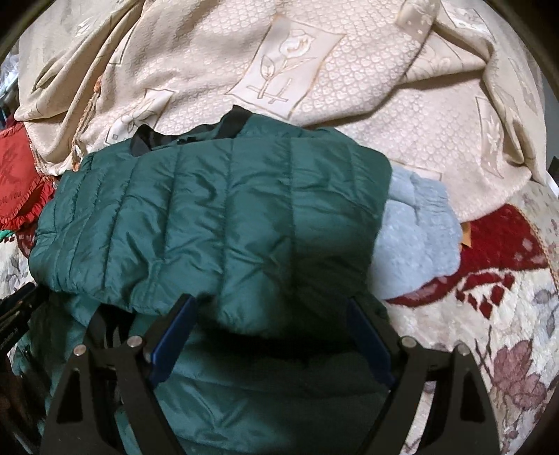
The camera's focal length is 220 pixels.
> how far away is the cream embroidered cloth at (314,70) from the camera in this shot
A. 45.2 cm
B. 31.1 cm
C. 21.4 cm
C.
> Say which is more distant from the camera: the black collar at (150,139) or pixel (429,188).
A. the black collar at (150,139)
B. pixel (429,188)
A.
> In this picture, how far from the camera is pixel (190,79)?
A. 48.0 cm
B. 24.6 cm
B.
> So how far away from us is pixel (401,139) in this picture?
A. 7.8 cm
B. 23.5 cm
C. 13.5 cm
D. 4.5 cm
B.
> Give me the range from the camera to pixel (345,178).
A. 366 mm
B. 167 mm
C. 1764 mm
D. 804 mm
B.
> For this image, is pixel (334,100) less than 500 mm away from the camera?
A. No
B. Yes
B.
